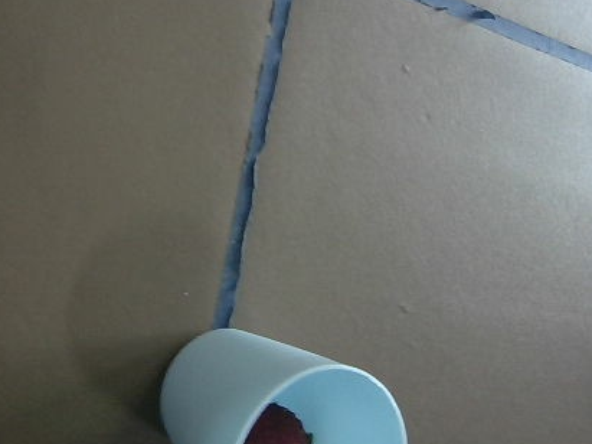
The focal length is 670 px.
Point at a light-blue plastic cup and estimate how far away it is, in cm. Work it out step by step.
Location: (225, 376)
Edge pixels: (160, 402), (395, 402)
Size in pixels = 395 − 160 = 235 px
Physical size ≈ 9.4 cm
Depth = focal length × physical size ÷ size in pixels = 670 × 9.4 ÷ 235 = 26.8 cm
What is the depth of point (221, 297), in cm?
30.4
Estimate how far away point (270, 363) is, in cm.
24.5
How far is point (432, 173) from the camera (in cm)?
35.9
